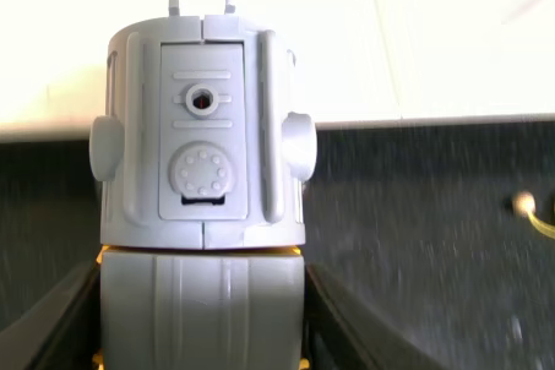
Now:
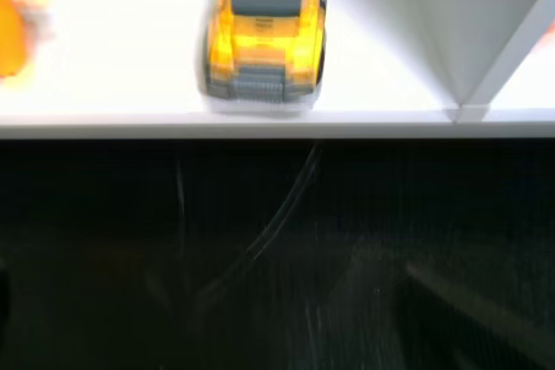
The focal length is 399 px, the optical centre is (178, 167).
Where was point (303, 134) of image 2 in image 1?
hidden
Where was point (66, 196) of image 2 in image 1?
out of view
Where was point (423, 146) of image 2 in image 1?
hidden
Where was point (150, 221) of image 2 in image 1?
[59, 198]
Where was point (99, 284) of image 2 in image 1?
[9, 282]
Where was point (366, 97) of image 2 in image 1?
[312, 76]
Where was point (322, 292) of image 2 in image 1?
hidden
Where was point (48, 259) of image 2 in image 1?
out of view
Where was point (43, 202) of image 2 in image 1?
out of view
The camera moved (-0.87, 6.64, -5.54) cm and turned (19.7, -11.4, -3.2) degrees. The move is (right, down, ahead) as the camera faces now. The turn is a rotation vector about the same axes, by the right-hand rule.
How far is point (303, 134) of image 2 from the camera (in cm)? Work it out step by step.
In image 1: hidden, so can't triangulate
Estimated depth ≈ 23.1 cm
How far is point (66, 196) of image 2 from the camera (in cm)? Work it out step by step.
In image 1: out of view, so can't triangulate
Estimated depth ≈ 33.2 cm
